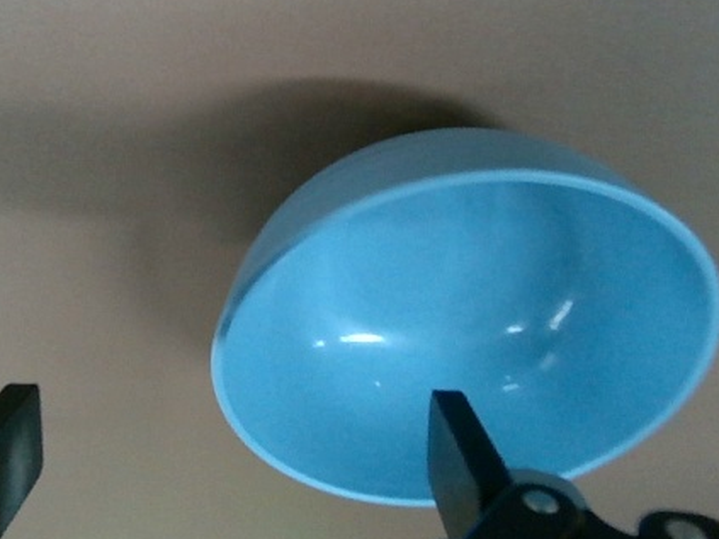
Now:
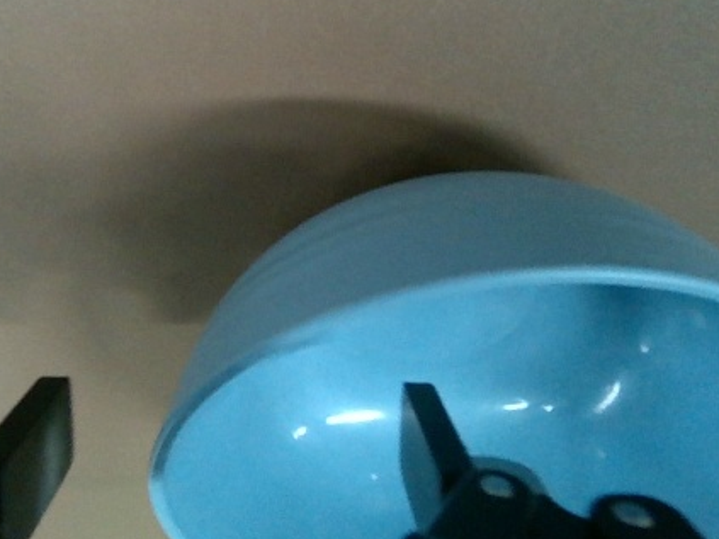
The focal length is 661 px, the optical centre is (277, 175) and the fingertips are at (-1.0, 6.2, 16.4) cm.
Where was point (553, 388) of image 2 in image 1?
[518, 311]
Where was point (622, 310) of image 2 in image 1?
[568, 241]
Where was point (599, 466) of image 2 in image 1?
[554, 371]
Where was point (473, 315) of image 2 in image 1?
[454, 252]
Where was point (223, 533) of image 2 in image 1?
[262, 409]
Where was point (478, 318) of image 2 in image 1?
[458, 255]
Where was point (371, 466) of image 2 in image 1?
[374, 377]
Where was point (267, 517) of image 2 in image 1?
[295, 405]
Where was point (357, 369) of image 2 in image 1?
[361, 303]
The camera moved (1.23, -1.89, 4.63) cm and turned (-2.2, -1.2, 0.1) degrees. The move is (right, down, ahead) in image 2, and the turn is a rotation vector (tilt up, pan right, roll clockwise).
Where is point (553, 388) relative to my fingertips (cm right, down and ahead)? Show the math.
In image 1: (518, 311)
Lens distortion: small
Without the rotation = (518, 311) rotated by (2.2, 1.2, -0.1) degrees = (532, 285)
Shift in y = 285 - 388 = -103 px
Pixels from centre = 285 - 175 = 110 px
Depth = (focal length * move down - pixels from centre * move ahead) / shift = (661 * (-1.89) - 110 * 4.63) / (-103) = (-1249.29 - 509.3) / (-103) = -1758.59 / (-103) = 17.1 cm
Right of the camera = (x - centre x) * depth / focal length = (553 - 277) * 17.1 / 661 = 7.1 cm
Down from the camera = (y - centre y) * depth / focal length = (388 - 175) * 17.1 / 661 = 5.5 cm
From the fingertips = (right, down, depth) - fingertips = (7.1, 5.5, 17.1) - (-1.0, 6.2, 16.4) = (8.1, -0.7, 0.7) cm
If I closed now, would that point be between the fingertips? no
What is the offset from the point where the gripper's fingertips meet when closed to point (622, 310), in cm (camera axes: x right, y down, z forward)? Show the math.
In image 1: (568, 241)
Lens distortion: small
Without the rotation = (568, 241) rotated by (2.2, 1.2, -0.1) degrees = (584, 215)
Shift in y = 215 - 310 = -95 px
Pixels from centre = 215 - 175 = 40 px
Depth = (focal length * move down - pixels from centre * move ahead) / shift = (661 * (-1.89) - 40 * 4.63) / (-95) = (-1249.29 - 185.2) / (-95) = -1434.49 / (-95) = 15.1 cm
Right of the camera = (x - centre x) * depth / focal length = (622 - 277) * 15.1 / 661 = 7.9 cm
Down from the camera = (y - centre y) * depth / focal length = (310 - 175) * 15.1 / 661 = 3.1 cm
From the fingertips = (right, down, depth) - fingertips = (7.9, 3.1, 15.1) - (-1.0, 6.2, 16.4) = (8.9, -3.1, -1.3) cm
If I closed now, would that point be between the fingertips? no
